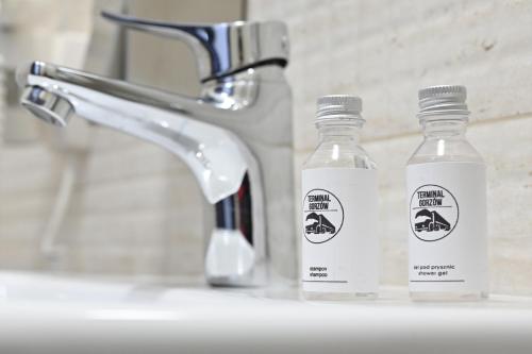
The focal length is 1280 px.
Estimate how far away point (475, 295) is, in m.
0.494
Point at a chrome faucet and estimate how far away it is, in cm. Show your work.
Pixel: (205, 136)
Endpoints: (103, 15), (295, 238)
Apparent span = √((295 - 103)² + (238 - 15)²) = 294 px
Physical span ≈ 14.9 cm
Depth = focal length · physical span / apparent span = 1280 · 14.9 / 294 = 64.9 cm
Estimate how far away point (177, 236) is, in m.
0.870
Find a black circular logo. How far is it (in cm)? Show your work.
Pixel: (433, 213)
Endpoints: (432, 240), (433, 184)
Apparent span = √((433 - 432)² + (240 - 184)²) = 56 px
Physical span ≈ 2.2 cm
Depth = focal length · physical span / apparent span = 1280 · 2.2 / 56 = 50.3 cm
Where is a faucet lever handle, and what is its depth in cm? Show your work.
Pixel: (220, 41)
Endpoints: (101, 14), (286, 52)
Apparent span = √((286 - 101)² + (52 - 14)²) = 189 px
Physical span ≈ 9.7 cm
Depth = focal length · physical span / apparent span = 1280 · 9.7 / 189 = 65.7 cm
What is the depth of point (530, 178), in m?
0.561
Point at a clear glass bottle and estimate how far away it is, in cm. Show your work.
Pixel: (447, 203)
Endpoints: (443, 86), (449, 299)
Apparent span = √((449 - 443)² + (299 - 86)²) = 213 px
Physical span ≈ 8.3 cm
Depth = focal length · physical span / apparent span = 1280 · 8.3 / 213 = 49.9 cm
